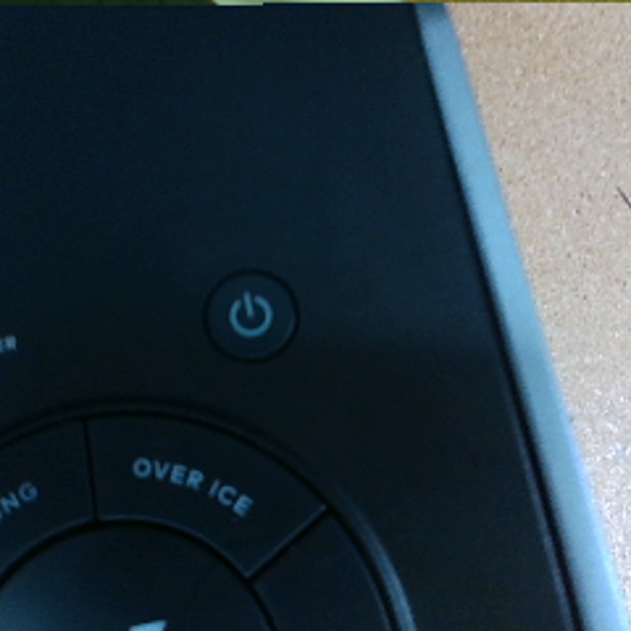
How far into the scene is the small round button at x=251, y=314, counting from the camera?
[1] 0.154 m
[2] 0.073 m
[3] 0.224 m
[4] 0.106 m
4
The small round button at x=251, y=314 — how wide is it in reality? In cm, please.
1.1 cm.
